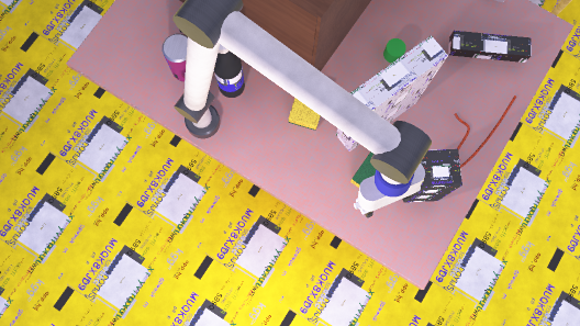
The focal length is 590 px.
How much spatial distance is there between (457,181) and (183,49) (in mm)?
619

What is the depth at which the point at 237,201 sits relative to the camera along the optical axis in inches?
87.72

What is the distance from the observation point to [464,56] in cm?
138.1

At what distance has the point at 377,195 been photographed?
0.893 metres

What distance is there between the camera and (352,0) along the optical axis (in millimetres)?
1201

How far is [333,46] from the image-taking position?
132.5 cm

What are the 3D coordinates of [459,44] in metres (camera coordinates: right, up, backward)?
(0.387, 0.270, -1.348)

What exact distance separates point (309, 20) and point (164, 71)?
439 mm

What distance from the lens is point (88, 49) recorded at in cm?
137.3

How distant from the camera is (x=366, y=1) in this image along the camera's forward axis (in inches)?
53.52

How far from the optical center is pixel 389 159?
0.759m

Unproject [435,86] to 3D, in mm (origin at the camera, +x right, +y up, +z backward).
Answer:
(336, 178, -1366)

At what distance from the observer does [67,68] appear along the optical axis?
7.671 feet

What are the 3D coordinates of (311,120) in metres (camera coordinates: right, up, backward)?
(0.048, 0.095, -1.313)
